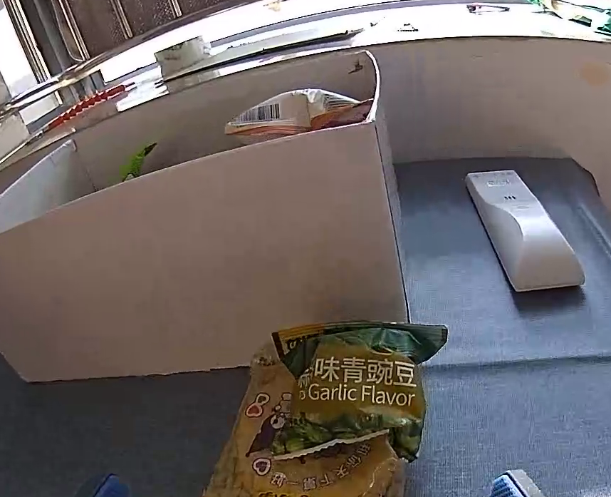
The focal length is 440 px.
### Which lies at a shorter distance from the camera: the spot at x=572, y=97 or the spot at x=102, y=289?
The spot at x=572, y=97 and the spot at x=102, y=289 differ in depth, and the closer of them is the spot at x=102, y=289.

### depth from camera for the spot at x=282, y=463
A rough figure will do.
The spot at x=282, y=463 has a depth from the camera of 16cm.

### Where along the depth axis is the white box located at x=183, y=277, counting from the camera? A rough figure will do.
The white box located at x=183, y=277 has a depth from the camera of 20cm.

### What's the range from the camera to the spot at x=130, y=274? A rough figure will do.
From the lens, the spot at x=130, y=274 is about 20cm away.

